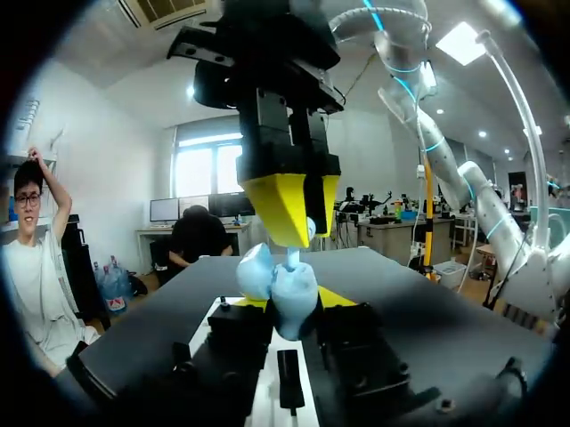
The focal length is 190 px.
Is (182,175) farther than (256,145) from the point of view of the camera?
Yes

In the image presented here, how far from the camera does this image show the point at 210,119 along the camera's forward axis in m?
2.663

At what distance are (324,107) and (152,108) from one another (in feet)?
10.227

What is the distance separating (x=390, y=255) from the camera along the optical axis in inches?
58.61

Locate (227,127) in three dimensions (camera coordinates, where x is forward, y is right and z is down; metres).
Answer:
(2.707, -1.085, -1.486)

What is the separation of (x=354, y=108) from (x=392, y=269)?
3.067 m

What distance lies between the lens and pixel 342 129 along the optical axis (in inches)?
108.75

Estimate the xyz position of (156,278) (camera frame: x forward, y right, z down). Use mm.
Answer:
(2011, -1923, 862)

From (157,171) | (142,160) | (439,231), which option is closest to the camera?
(439,231)

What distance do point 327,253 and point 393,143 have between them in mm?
3016

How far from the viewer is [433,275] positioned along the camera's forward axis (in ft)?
2.673

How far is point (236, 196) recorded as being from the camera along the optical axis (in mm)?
2445

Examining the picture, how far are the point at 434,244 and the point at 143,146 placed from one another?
13.552 ft

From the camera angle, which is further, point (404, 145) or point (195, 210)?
point (404, 145)

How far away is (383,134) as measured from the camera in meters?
2.781

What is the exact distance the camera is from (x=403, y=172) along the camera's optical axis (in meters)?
2.820

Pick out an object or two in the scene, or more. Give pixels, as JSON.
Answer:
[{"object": "light blue earbud", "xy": [292, 259]}, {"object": "open case", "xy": [282, 290]}]

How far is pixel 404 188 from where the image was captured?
2827 millimetres
